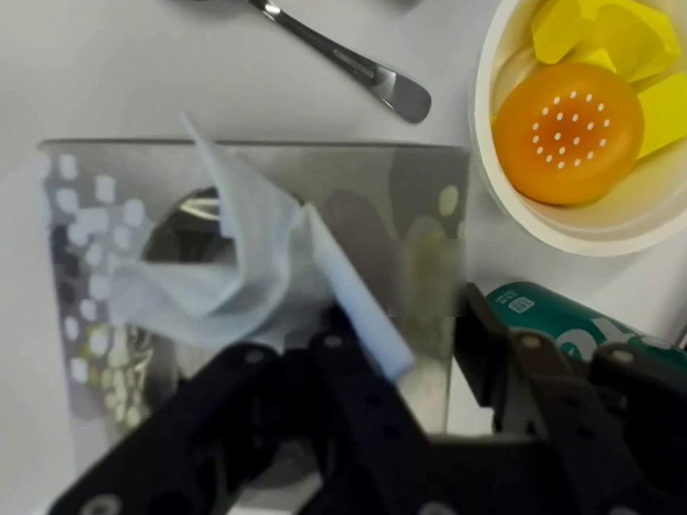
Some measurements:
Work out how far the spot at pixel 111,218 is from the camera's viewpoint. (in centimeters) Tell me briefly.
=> Approximately 15.0 cm.
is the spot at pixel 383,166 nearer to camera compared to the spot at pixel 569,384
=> No
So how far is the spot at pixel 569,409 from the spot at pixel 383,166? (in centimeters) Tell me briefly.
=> Around 8.0 cm.
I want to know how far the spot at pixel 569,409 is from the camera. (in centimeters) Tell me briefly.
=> It's roughly 9.8 cm from the lens.
